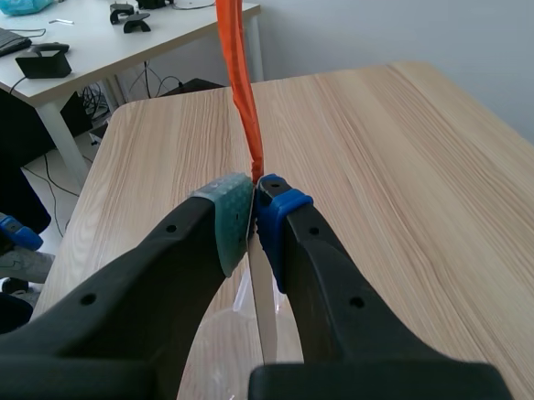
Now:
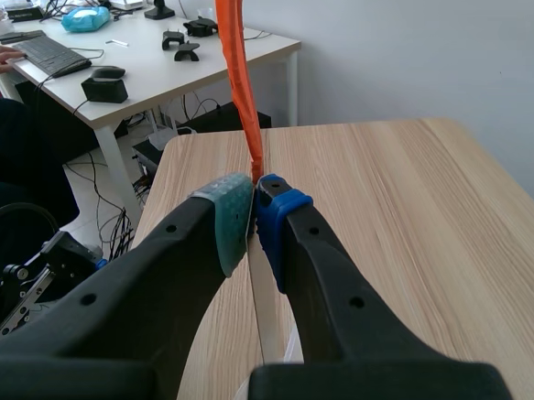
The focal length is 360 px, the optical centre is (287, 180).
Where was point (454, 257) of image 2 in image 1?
[434, 193]
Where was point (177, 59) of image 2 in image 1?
[126, 30]
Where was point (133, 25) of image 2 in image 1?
[80, 4]
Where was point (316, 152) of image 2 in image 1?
[278, 105]
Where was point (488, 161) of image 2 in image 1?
[463, 97]
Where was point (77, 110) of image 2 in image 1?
[14, 88]
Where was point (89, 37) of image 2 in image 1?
[30, 18]
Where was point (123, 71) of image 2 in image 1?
[66, 47]
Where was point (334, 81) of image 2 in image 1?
[299, 43]
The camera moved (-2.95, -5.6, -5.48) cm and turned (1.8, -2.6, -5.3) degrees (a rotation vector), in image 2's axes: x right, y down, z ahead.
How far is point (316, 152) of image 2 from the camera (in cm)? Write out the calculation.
Same point in image 1: (278, 105)
Lens distortion: small
Without the rotation = (278, 105) rotated by (-1.8, 2.6, 5.3) degrees = (301, 117)
Disparity in y = 117 - 152 = -35 px
Pixels from centre = 117 - 180 = -63 px
Depth = (focal length * move down - pixels from centre * move ahead) / disparity = (360 * (-5.6) - (-63) * (-5.48)) / (-35) = (-2016 - 345.24) / (-35) = -2361.24 / (-35) = 67.5 cm
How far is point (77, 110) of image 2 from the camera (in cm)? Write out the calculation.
Same point in image 1: (14, 88)
Lens distortion: too large to triangulate
Estimated depth: about 82.3 cm
